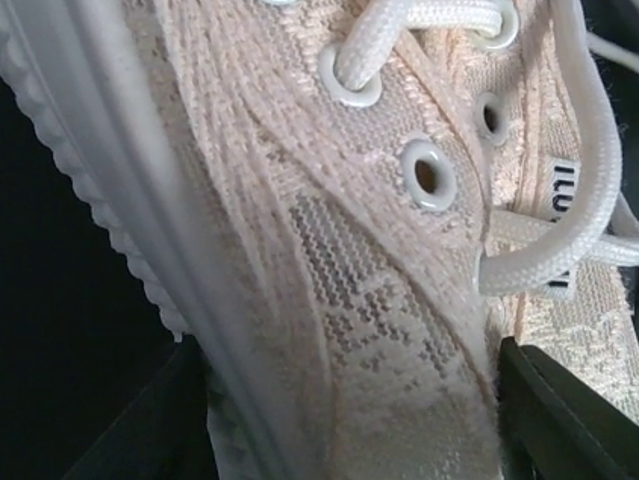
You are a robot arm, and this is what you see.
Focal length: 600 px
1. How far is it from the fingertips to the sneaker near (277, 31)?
Approximately 55 millimetres
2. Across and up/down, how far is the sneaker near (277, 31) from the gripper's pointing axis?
9 millimetres left and 54 millimetres up
